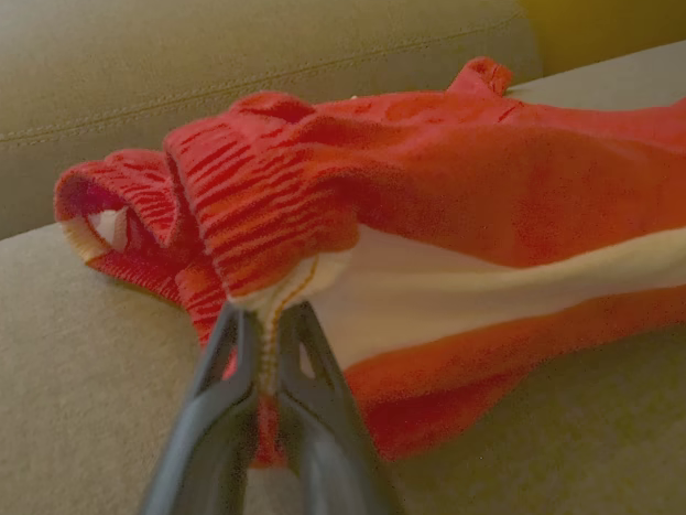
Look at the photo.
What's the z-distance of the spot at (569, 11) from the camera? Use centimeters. 55 cm
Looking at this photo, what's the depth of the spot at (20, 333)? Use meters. 0.18 m
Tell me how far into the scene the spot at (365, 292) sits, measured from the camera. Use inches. 5 in
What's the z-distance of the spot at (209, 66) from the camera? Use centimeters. 39 cm
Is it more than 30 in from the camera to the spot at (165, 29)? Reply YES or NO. NO
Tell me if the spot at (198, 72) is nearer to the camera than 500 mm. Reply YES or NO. YES
